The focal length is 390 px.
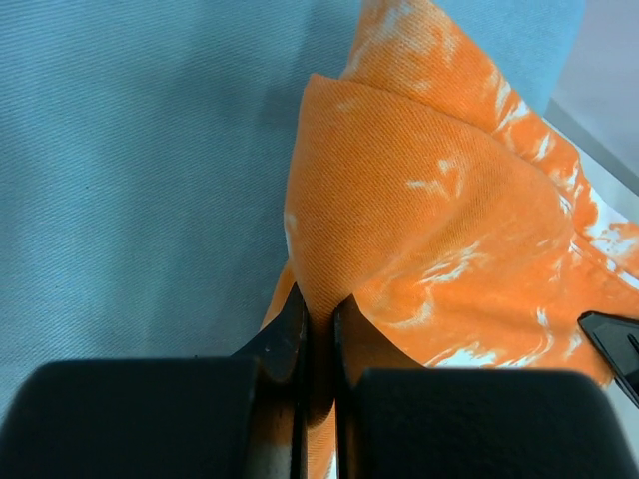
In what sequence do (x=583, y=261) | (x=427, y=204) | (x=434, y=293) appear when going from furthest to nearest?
(x=583, y=261) → (x=434, y=293) → (x=427, y=204)

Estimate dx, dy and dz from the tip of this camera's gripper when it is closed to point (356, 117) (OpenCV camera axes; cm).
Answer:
(1.2, -5.8, -2.6)

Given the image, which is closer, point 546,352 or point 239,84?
point 239,84

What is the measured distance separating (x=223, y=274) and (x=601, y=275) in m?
0.274

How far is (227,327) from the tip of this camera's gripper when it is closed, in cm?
6.7

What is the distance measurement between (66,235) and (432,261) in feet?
0.514

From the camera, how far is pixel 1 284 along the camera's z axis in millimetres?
144

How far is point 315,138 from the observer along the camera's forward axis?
0.124 meters

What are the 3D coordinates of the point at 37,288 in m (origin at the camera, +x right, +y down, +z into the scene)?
(-0.112, 0.019, 0.151)

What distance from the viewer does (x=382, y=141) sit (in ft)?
0.408

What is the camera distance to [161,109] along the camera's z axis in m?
0.166

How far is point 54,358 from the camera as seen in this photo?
15.3 cm

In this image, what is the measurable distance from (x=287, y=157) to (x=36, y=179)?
0.104 meters

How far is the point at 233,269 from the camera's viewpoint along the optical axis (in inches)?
7.48

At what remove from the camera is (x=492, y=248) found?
0.204m

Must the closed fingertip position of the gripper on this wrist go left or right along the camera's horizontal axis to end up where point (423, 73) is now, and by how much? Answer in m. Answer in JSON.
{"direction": "right", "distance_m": 0.038}

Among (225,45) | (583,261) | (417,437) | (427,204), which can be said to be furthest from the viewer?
(583,261)

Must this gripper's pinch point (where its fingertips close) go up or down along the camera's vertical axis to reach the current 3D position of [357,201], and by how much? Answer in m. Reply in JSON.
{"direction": "up", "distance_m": 0.031}

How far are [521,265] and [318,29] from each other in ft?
0.569

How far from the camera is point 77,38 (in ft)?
0.483

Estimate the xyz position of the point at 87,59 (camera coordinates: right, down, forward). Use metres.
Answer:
(-0.092, -0.070, 0.150)

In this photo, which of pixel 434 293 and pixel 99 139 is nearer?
pixel 99 139

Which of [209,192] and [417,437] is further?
[209,192]

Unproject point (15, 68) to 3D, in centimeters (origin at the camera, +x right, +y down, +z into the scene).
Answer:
(-11.1, -6.2, 13.9)

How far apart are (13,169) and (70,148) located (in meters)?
0.020

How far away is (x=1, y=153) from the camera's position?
0.464 feet

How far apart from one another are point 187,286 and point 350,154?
0.344 ft
